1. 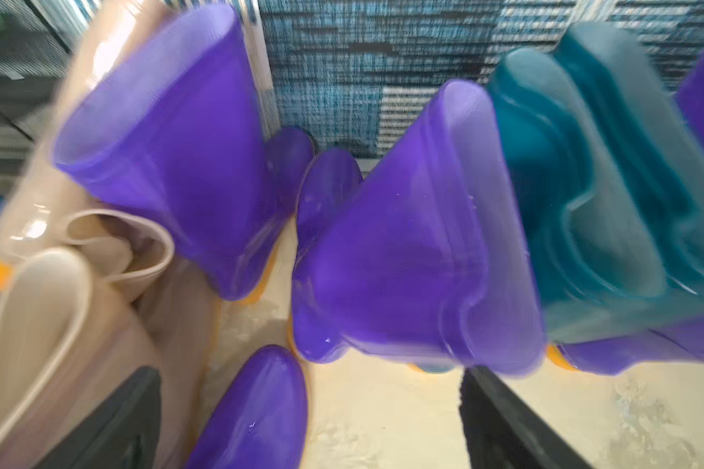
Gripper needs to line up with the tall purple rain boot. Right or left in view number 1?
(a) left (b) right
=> (a) left
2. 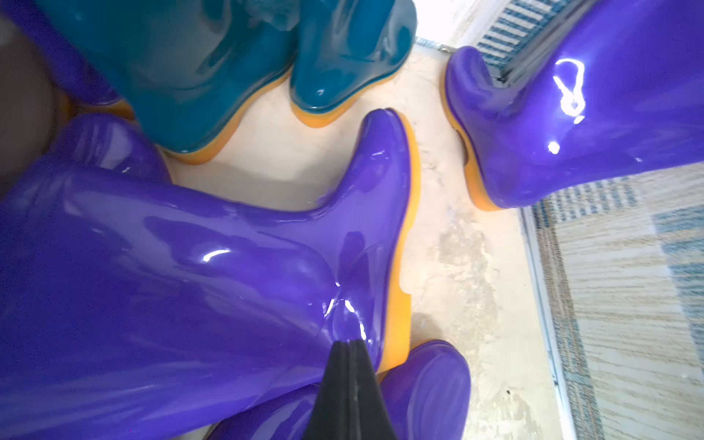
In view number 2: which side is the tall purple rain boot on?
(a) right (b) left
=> (a) right
